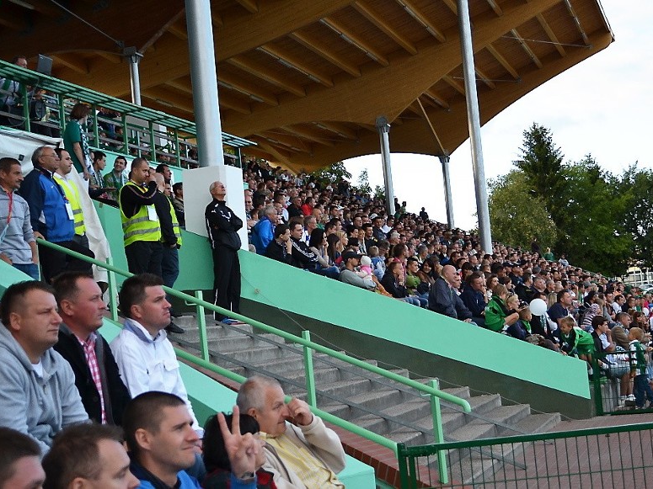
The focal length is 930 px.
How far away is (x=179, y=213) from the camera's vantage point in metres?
11.1

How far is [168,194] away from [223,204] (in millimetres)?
1220

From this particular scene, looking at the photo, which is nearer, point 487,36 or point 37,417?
point 37,417

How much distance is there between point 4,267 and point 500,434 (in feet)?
17.8

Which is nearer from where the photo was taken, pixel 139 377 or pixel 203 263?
pixel 139 377

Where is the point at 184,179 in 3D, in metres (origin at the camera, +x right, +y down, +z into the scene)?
(-1.73, -0.79, 11.33)

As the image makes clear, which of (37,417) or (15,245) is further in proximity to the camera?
(15,245)

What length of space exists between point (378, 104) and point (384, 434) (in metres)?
21.7

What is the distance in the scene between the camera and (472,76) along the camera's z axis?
863 inches

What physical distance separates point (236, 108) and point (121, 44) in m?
11.6

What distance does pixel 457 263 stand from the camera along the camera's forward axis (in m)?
16.5

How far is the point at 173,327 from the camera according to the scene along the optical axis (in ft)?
27.8

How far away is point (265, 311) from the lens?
35.5ft

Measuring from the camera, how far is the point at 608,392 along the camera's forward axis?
12.7m

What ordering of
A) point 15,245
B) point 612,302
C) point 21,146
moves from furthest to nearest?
1. point 612,302
2. point 21,146
3. point 15,245

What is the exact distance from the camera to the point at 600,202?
6185cm

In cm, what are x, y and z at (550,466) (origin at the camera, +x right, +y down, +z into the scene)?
(114, 113, 475)

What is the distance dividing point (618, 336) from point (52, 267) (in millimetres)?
11094

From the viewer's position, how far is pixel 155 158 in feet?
49.4

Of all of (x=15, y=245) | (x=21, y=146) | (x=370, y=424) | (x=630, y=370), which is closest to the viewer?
(x=15, y=245)

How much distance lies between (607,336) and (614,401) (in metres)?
2.63

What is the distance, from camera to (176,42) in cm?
2473

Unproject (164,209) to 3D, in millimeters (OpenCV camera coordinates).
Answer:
(-1553, -340, 8953)
